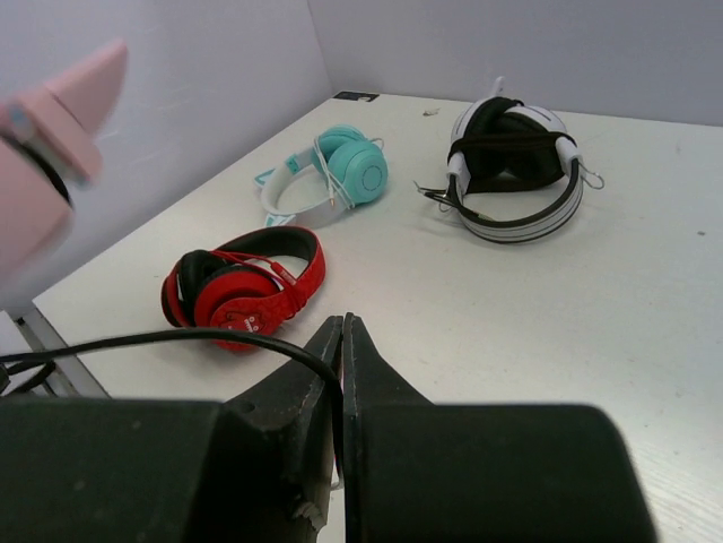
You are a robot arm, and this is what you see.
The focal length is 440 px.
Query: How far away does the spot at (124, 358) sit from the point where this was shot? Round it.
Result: 51 centimetres.
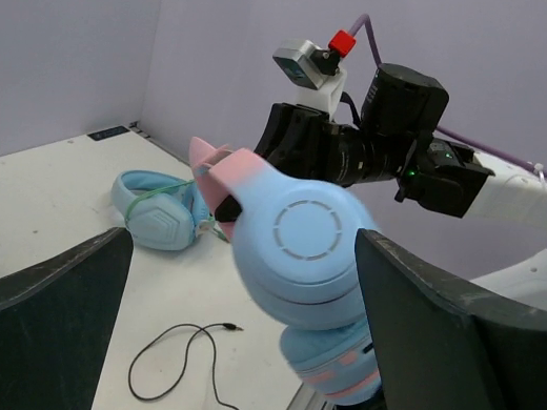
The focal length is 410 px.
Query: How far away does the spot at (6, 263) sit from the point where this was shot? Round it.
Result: 60 centimetres.
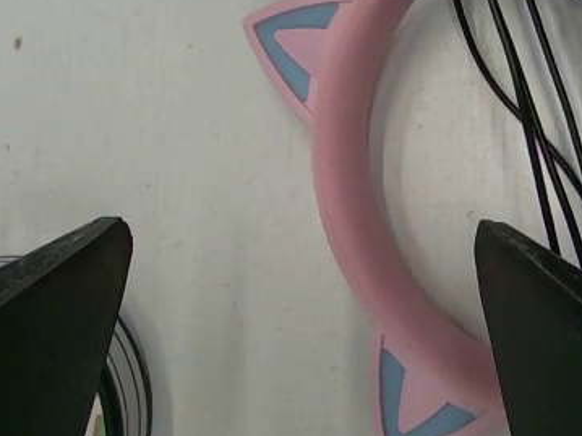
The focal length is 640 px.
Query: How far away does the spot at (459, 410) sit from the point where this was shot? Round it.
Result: 22 centimetres.
